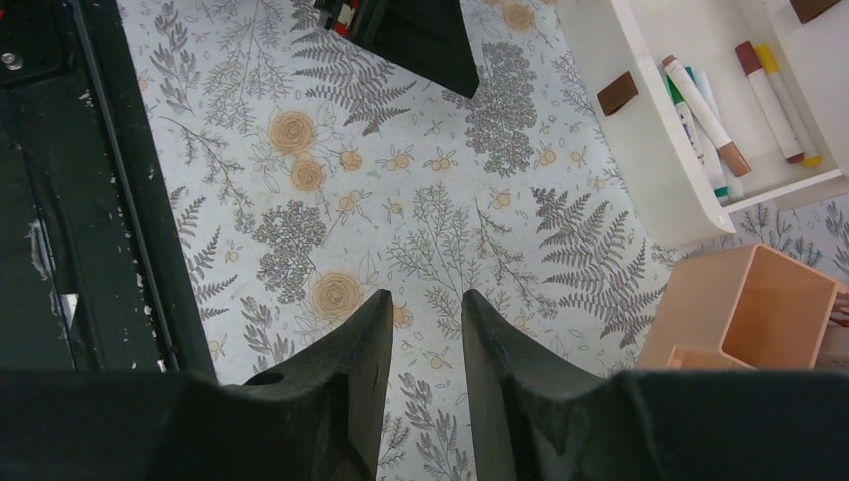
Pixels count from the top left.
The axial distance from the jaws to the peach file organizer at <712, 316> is 7.3 centimetres.
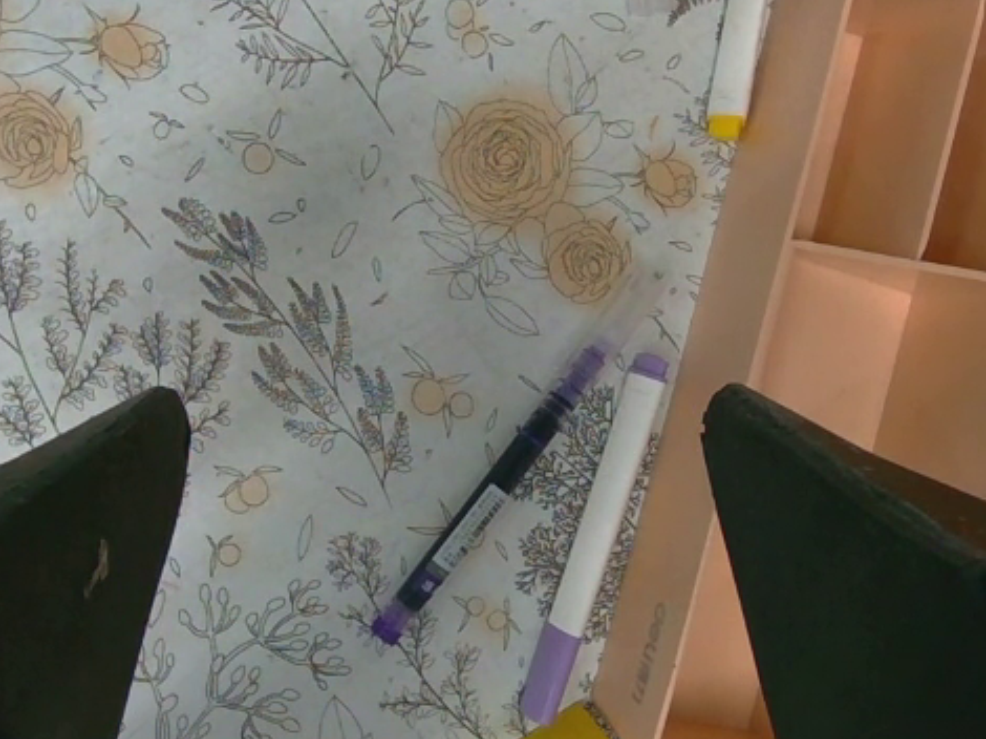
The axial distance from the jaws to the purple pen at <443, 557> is 3.5 centimetres.
